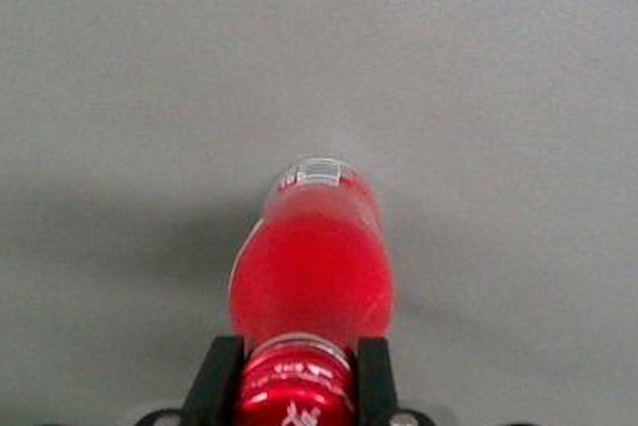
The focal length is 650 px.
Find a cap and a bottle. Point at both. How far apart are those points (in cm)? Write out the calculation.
Cap: pixel (296, 418), depth ≈ 11.8 cm
Bottle: pixel (311, 289), depth ≈ 15.8 cm
Offset in the image plane ≈ 1.5 cm
Depth offset = 15.8 - 11.8 = 4.0 cm
Straight-line distance = sqrt(offset in the image plane^2 + depth offset^2) = sqrt(1.5^2 + 4.0^2) = 4.3 cm
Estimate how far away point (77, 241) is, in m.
0.303
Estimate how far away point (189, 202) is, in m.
0.300
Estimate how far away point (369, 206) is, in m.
0.245
